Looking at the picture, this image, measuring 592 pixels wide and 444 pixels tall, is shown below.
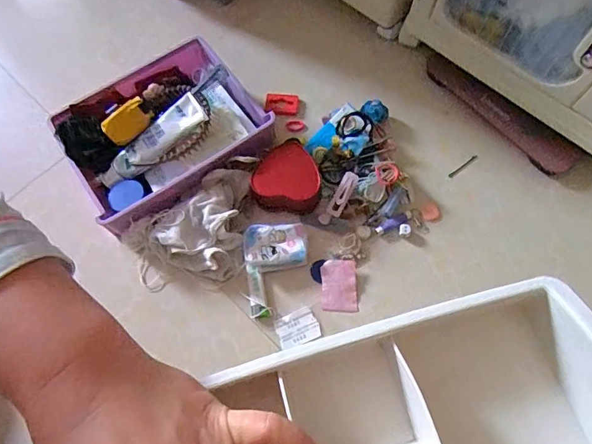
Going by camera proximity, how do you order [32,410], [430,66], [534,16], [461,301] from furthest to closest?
[430,66] → [534,16] → [461,301] → [32,410]

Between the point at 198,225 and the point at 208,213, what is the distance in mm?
21

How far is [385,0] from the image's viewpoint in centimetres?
63.8

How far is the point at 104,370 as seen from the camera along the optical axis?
21.1cm

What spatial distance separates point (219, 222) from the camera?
53.7 centimetres

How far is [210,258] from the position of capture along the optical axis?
0.528 meters

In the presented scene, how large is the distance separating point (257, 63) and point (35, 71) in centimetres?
76.8

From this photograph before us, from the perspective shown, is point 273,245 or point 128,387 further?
point 273,245

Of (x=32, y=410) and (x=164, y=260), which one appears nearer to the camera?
(x=32, y=410)

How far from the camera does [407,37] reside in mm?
660

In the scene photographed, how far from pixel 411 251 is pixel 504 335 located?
28.0 cm

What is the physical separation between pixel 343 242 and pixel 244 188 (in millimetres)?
149

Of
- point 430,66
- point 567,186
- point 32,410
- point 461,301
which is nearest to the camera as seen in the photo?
point 32,410

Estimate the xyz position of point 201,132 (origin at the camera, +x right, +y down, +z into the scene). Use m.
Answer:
(-0.125, -0.118, 0.560)

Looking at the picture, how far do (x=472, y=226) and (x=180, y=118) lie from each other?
0.420 m

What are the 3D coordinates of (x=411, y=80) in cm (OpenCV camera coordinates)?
(17.9, -22.0, 66.2)

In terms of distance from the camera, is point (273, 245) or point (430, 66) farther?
point (430, 66)

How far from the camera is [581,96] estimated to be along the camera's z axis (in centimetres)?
51.9

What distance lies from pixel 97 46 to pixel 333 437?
1101 mm

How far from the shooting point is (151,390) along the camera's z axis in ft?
0.716

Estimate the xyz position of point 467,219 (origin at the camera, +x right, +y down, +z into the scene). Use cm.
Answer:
(23.4, -0.3, 58.1)

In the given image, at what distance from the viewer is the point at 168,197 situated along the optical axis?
56.2 cm

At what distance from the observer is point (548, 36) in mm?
507
